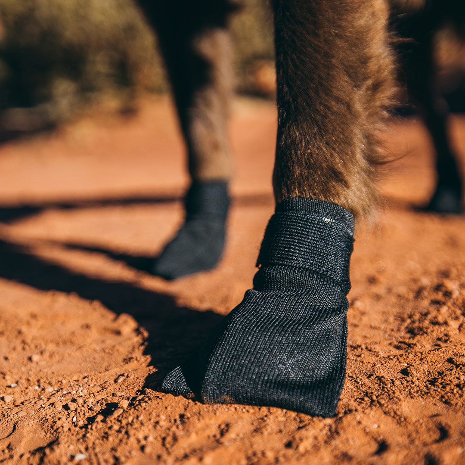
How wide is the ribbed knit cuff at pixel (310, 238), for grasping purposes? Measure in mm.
48 mm

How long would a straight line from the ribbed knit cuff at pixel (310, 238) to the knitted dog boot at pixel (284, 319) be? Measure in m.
0.046 m

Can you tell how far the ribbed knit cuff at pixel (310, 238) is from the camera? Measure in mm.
370 mm

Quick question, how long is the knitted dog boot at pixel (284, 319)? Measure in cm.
11.7 cm

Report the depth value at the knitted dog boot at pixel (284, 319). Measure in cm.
36.5 cm

